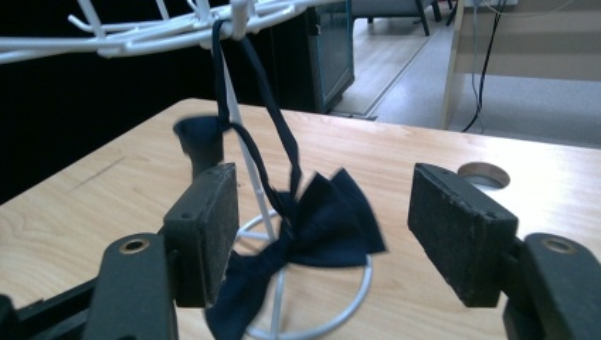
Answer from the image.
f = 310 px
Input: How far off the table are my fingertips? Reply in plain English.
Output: The tips are 153 mm up.
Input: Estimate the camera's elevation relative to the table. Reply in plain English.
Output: The camera is at 227 mm.
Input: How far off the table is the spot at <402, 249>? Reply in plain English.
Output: Its height is 0 mm.
